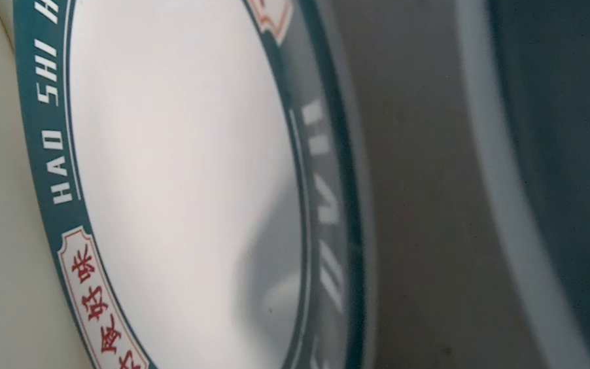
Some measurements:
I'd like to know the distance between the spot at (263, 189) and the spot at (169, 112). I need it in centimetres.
4.0 cm
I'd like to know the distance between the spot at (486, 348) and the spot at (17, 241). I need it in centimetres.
19.6 cm
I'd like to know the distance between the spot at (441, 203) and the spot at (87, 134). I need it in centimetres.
13.7 cm
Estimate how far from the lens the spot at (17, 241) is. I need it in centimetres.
19.3 cm
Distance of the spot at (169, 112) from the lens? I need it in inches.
4.6 in
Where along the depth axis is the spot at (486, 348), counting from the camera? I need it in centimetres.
7.3 cm
